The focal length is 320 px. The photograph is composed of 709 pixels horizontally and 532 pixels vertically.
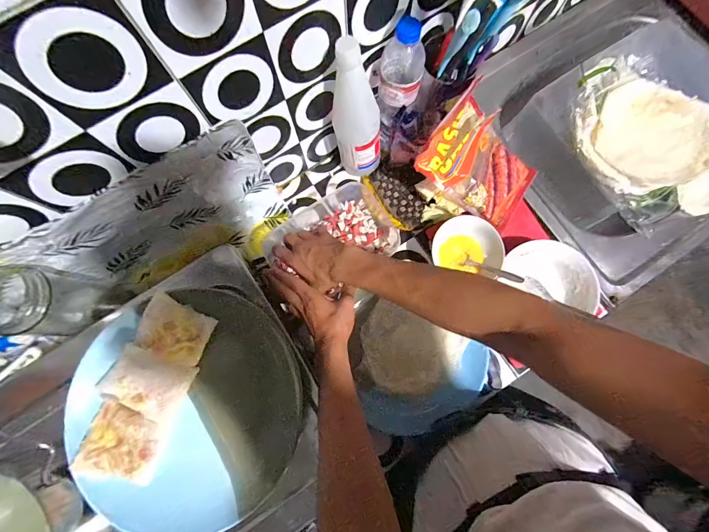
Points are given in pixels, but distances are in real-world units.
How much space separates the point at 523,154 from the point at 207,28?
0.602 metres

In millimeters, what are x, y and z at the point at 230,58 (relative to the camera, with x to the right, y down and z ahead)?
(-130, -217, 335)

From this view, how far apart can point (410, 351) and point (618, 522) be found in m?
0.298

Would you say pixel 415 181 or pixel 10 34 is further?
pixel 415 181

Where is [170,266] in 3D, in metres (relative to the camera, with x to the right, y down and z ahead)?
(-0.332, 0.000, 0.577)

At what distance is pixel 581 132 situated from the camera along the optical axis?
53.9 cm

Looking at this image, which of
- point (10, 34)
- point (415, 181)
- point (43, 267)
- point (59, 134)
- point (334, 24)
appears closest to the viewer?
point (10, 34)

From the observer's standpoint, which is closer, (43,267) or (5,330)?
(5,330)

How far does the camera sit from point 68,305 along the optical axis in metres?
0.501

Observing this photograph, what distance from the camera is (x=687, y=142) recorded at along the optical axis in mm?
520

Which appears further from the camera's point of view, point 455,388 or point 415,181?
point 415,181

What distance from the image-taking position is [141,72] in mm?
294

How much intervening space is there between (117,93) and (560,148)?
659 millimetres

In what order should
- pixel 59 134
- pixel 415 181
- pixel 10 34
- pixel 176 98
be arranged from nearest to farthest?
pixel 10 34 → pixel 59 134 → pixel 176 98 → pixel 415 181

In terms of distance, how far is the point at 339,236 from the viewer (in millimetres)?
538

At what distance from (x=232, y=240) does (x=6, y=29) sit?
0.377 metres

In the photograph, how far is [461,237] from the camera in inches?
20.94

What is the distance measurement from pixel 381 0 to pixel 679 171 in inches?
20.81

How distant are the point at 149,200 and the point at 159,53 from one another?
19.4 cm

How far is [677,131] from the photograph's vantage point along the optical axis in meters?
0.525

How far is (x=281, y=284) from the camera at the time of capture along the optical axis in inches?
18.38

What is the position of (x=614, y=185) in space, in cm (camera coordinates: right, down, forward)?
(43.4, -13.5, 53.5)

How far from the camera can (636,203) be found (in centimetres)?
53.3
